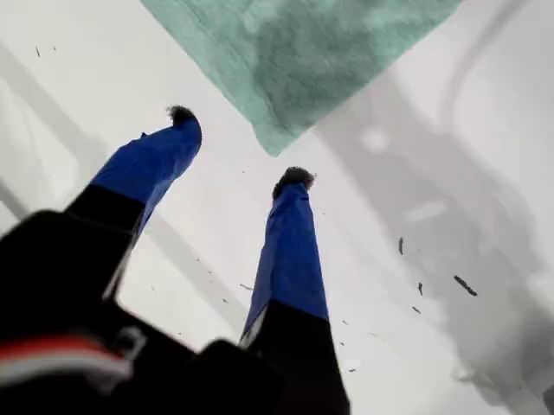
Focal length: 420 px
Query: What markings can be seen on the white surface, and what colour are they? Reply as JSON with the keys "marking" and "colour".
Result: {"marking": "small scattered specks and short streaks", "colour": "black"}
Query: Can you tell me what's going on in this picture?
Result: A gripper with two blue-covered fingers with dark tips hovers over a white surface scattered with small dark marks, near a green cloth-like piece.
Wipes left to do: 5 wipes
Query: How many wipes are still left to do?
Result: There are 5 wipes left to do.
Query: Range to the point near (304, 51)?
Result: roughly 22.1 cm
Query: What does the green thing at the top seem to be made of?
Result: It seems to be made of fabric.
